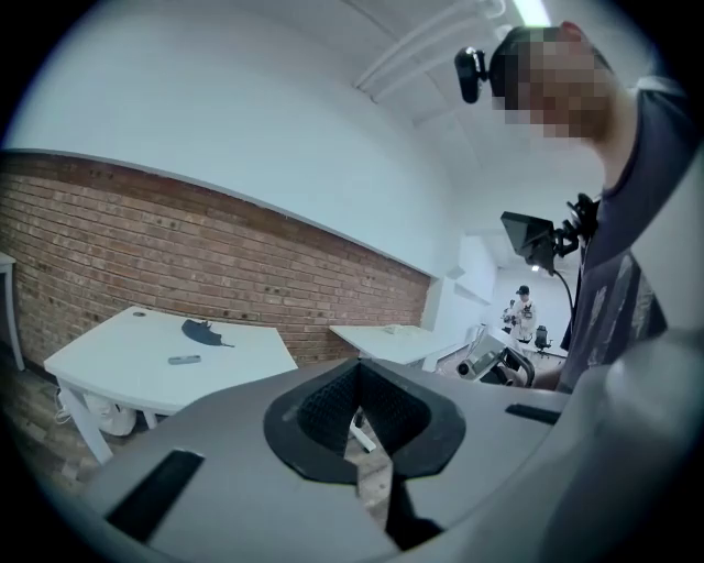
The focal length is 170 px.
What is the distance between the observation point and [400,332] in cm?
146.3

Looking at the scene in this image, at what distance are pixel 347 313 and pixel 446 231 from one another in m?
1.687

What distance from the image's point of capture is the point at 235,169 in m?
0.629

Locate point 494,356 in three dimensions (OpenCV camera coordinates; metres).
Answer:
(0.187, 0.105, 0.173)

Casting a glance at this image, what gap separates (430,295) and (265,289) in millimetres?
1919

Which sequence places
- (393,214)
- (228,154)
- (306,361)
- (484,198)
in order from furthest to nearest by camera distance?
(484,198)
(393,214)
(306,361)
(228,154)

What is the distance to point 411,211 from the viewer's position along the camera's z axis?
1.490m

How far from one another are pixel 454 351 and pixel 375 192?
3791 millimetres

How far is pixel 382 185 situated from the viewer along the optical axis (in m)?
1.229

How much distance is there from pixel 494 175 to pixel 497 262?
358.5 cm

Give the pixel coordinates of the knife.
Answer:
(184,360)

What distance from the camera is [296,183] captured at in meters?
0.834

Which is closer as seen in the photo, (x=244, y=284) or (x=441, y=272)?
(x=244, y=284)

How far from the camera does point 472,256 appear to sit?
286.8cm

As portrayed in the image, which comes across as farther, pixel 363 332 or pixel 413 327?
pixel 413 327

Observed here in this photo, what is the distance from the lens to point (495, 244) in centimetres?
354.6

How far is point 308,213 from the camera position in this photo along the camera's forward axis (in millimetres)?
905

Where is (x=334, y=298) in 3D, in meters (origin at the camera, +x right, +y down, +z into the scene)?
(-0.152, 0.145, 1.231)
